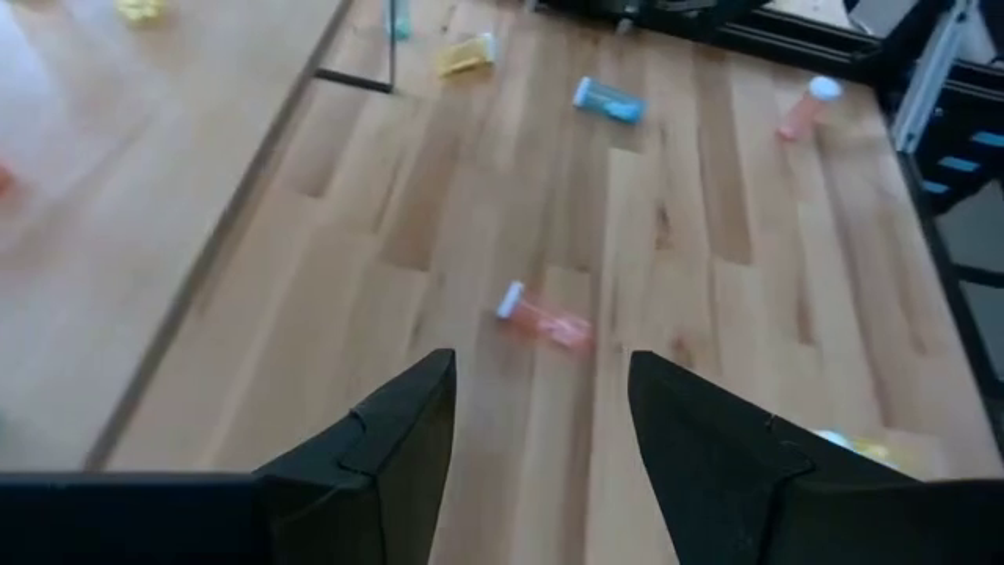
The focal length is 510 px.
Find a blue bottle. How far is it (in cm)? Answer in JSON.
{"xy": [598, 99], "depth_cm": 47.9}
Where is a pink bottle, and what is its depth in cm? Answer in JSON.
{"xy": [824, 91], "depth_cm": 46.8}
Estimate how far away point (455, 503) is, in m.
0.29
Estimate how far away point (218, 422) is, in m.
0.29
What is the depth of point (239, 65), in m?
0.24
